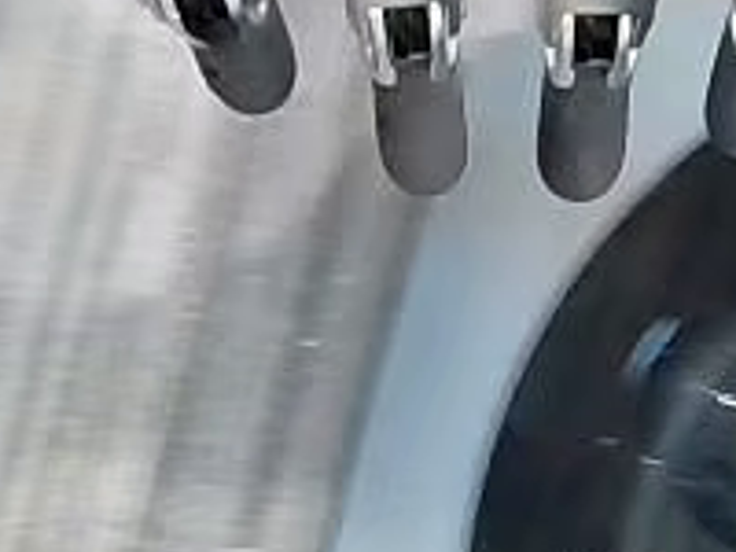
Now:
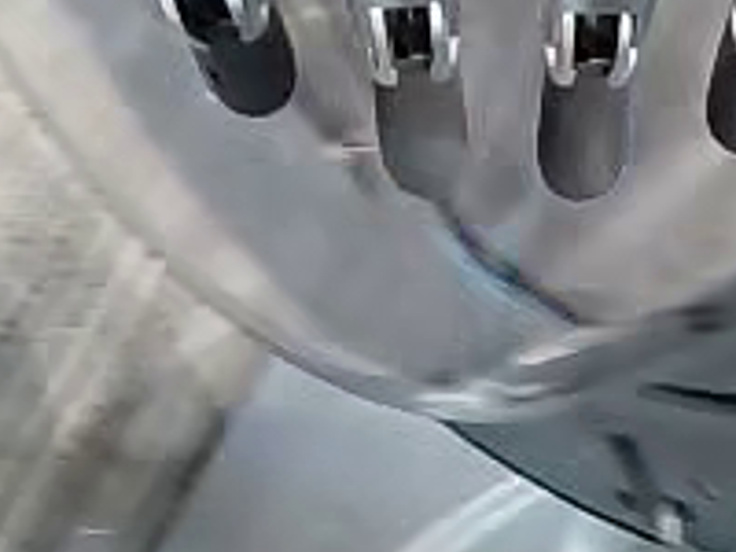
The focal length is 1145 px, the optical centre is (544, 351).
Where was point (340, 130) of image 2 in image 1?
out of view
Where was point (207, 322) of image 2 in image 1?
hidden
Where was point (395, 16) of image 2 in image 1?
on the gripper
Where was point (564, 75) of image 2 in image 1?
on the gripper
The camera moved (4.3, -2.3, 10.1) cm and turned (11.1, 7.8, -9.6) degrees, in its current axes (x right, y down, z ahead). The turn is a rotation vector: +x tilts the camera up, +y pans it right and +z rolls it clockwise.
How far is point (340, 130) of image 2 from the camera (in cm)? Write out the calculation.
In image 1: out of view, so can't triangulate
Estimated depth ≈ 23.2 cm
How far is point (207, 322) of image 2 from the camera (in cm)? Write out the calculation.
In image 1: hidden, so can't triangulate
Estimated depth ≈ 68.8 cm
